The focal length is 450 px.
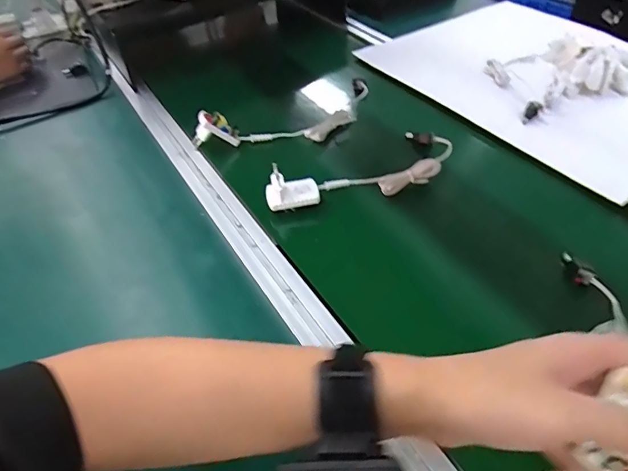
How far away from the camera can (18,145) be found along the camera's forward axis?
68.0cm

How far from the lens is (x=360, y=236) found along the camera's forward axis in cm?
57.3

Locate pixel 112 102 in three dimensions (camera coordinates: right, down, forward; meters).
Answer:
(-0.345, -0.228, 0.767)

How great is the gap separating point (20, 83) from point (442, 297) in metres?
0.818

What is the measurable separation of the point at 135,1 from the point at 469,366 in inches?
32.24

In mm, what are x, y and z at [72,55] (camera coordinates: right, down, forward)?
(-480, -357, 887)

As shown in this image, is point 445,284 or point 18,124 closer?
point 445,284

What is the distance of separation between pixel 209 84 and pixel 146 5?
0.541ft

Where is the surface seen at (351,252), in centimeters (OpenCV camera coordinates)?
(4.8, 2.2, 58.0)

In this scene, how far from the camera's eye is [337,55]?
948mm

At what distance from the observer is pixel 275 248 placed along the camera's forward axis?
49.6 cm

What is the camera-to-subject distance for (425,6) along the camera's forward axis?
3.299ft

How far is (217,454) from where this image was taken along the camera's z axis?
27.1 cm

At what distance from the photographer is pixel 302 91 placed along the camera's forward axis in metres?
0.957

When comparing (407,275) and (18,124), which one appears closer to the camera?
(407,275)

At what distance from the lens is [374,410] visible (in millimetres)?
247

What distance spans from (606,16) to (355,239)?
2544 mm

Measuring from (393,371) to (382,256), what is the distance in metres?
0.357

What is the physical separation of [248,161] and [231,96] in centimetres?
31.1

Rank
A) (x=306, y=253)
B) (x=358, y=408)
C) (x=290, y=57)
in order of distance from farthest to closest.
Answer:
(x=290, y=57), (x=306, y=253), (x=358, y=408)

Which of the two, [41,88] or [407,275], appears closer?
[407,275]

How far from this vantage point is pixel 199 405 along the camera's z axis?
0.268 m

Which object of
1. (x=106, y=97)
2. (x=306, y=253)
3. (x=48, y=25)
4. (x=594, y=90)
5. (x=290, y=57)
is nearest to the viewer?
(x=306, y=253)
